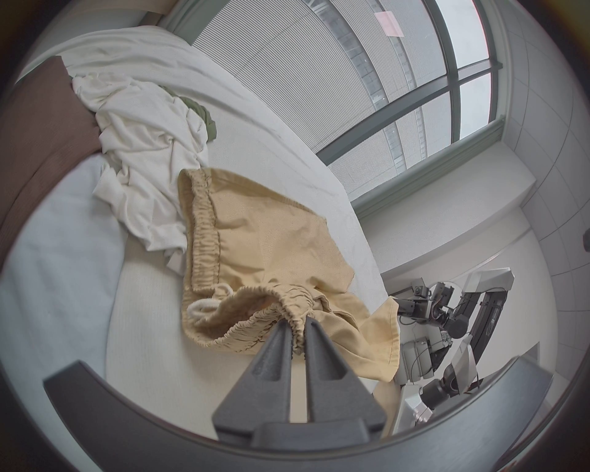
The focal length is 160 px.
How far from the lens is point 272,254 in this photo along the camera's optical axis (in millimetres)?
258

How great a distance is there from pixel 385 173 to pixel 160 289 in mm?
2042

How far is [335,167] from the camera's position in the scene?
1483mm

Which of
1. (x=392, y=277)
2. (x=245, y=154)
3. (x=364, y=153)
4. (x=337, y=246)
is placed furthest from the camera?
(x=392, y=277)

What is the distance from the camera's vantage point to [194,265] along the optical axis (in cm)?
14.0

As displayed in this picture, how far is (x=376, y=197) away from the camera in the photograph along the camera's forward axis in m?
1.696

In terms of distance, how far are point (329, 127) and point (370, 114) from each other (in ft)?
1.304

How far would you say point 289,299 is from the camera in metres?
0.082

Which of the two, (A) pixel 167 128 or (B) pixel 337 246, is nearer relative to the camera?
(A) pixel 167 128

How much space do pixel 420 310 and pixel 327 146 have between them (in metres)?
1.451

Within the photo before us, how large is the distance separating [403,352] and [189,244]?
259.5 centimetres

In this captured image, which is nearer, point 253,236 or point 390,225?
point 253,236

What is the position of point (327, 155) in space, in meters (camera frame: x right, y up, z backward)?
(0.306, 0.735, -1.335)

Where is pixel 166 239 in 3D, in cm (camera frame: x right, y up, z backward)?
(-12.3, -0.3, -12.7)

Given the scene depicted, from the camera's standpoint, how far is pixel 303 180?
0.584 m

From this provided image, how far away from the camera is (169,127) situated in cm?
14.0

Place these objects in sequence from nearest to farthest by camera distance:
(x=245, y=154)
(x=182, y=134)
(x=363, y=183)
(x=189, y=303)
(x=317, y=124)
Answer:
(x=189, y=303) < (x=182, y=134) < (x=245, y=154) < (x=317, y=124) < (x=363, y=183)

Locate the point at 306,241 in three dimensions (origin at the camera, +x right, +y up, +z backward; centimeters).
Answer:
(2.9, -1.1, -37.3)

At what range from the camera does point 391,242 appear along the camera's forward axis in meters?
1.760

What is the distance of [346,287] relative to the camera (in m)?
0.382

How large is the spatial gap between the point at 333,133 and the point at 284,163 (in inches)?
41.41

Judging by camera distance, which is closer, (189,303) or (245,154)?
(189,303)

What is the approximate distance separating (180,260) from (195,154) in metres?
0.146
